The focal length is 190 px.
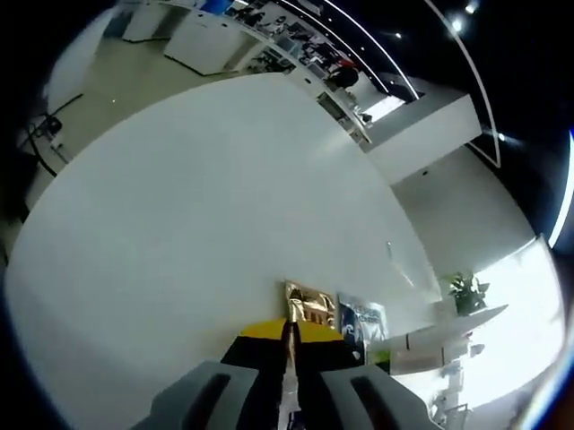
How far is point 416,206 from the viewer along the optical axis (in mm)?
2600

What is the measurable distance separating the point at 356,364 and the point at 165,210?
144 mm

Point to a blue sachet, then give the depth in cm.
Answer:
[361, 320], 19.6 cm

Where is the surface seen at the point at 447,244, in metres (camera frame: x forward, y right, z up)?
(1.973, 2.138, -0.148)

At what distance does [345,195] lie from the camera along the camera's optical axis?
36.3cm

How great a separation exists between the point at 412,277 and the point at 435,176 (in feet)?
9.953

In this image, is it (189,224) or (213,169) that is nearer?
(189,224)

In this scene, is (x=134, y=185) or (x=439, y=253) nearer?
(x=134, y=185)

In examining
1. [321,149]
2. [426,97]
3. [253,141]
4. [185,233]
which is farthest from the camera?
[426,97]

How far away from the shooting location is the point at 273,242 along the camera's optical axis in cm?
17.6

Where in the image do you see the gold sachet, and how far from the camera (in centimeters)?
(311, 305), 14.7 centimeters

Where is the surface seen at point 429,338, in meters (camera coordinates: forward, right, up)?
(0.177, 0.183, -0.141)

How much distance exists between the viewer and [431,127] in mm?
1703

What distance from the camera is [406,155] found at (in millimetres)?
2123

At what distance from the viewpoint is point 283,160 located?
25.2 centimetres

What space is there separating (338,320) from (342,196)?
0.241 metres

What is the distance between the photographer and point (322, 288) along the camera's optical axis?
19.7 cm

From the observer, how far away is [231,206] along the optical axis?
0.517 ft

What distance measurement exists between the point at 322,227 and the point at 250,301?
0.481ft
